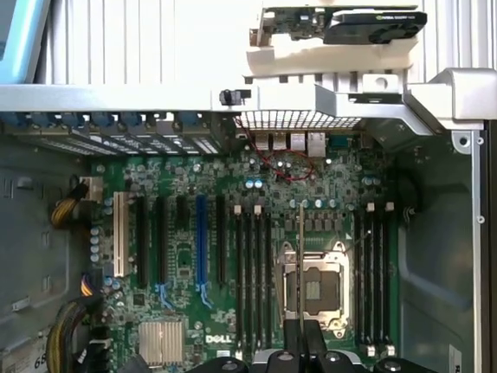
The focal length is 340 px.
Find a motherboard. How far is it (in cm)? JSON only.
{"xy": [201, 239], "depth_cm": 35.2}
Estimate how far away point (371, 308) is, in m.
0.361
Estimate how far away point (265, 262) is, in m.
0.358
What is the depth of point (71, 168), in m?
0.331
